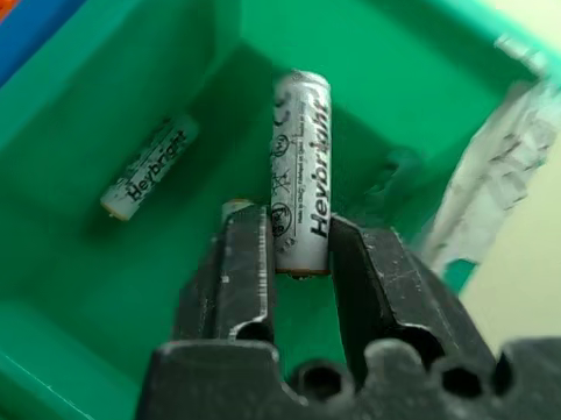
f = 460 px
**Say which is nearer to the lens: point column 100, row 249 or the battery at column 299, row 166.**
the battery at column 299, row 166

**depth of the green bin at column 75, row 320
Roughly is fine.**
7 inches

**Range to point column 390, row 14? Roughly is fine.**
6 inches

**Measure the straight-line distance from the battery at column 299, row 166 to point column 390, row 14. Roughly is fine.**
3 inches

